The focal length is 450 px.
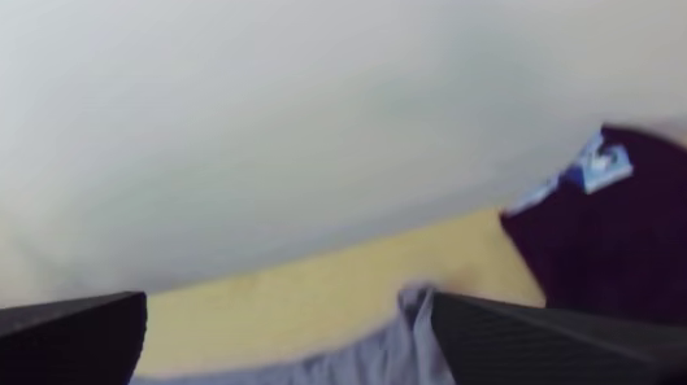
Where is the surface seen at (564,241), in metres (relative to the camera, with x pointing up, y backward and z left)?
(-0.037, -0.312, -0.171)

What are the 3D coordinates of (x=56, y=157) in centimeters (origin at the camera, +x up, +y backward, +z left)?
(4.9, -52.1, 39.2)

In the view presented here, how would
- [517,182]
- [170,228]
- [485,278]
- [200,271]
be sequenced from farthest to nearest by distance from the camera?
[200,271], [170,228], [517,182], [485,278]

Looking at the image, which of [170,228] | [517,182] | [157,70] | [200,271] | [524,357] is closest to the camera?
[524,357]

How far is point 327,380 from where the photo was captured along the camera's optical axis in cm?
39.4

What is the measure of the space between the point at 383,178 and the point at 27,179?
1.705 ft

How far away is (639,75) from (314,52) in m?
0.371

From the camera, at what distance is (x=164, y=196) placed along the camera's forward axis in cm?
56.9

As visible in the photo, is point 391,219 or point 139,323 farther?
point 391,219

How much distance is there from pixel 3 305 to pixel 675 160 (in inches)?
49.81

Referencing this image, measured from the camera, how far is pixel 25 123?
0.478 m

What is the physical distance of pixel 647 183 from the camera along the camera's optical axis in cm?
30.0

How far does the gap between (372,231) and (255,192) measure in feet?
0.543

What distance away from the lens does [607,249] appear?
292mm

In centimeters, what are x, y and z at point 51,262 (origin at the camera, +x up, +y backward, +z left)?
(-13.2, -69.0, 53.6)

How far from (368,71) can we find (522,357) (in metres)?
0.400

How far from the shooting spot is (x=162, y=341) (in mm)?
526

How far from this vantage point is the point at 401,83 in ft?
1.473

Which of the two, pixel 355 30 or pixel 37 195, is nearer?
pixel 355 30

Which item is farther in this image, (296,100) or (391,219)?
(391,219)

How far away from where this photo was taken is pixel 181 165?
533 mm

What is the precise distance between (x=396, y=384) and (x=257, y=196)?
0.304 m

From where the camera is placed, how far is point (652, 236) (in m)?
0.276
